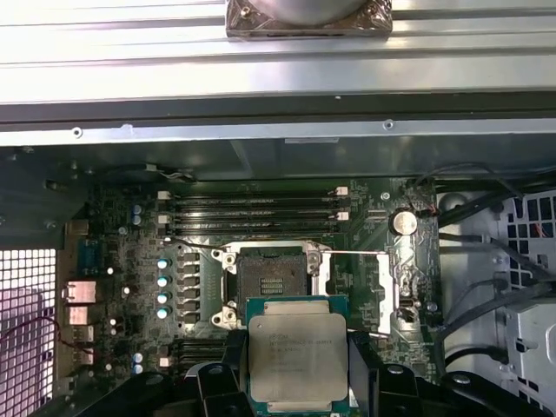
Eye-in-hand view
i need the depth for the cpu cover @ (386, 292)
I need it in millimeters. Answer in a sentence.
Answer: The distance from the camera to the cpu cover @ (386, 292) is 244mm.
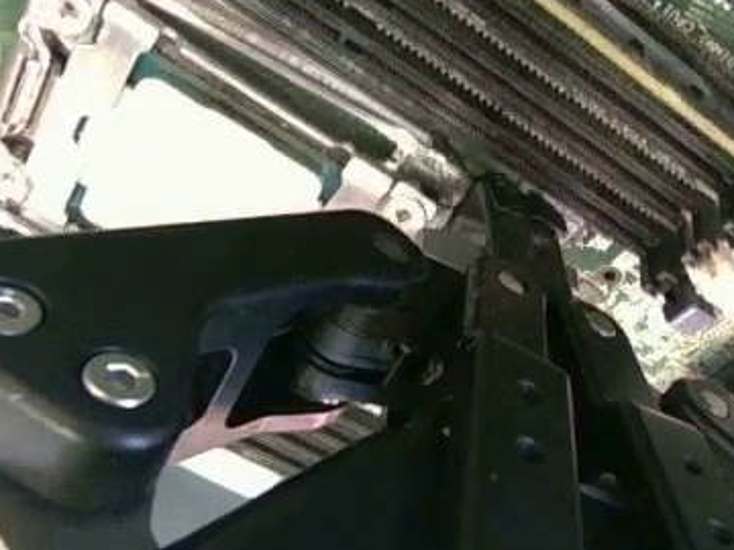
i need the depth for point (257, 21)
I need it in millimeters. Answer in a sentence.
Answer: The distance from the camera to point (257, 21) is 142mm.
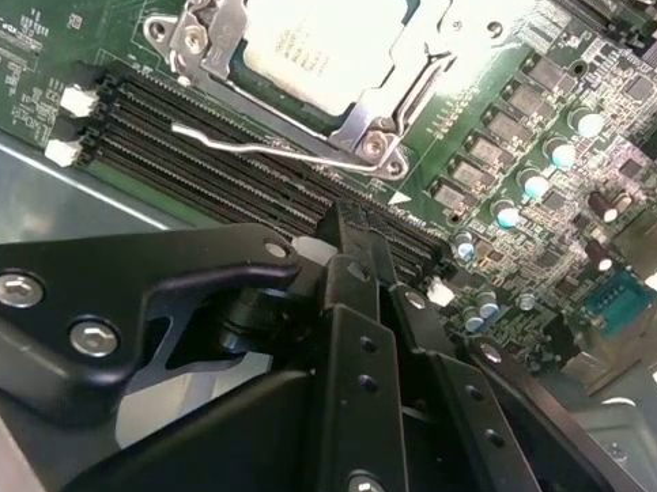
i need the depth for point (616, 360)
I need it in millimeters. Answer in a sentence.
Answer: The distance from the camera to point (616, 360) is 214mm.
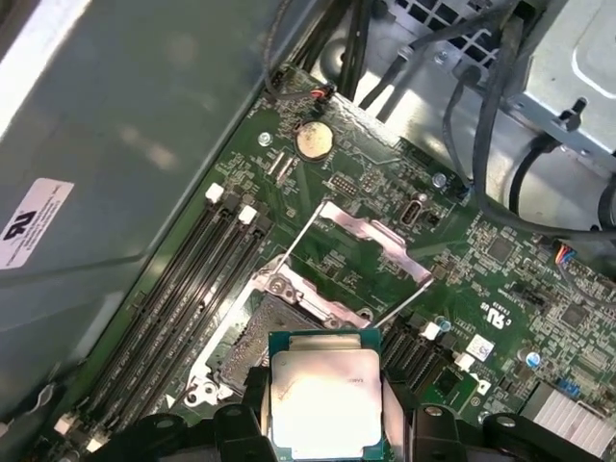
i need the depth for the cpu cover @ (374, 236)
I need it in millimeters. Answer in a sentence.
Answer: The distance from the camera to the cpu cover @ (374, 236) is 216mm.
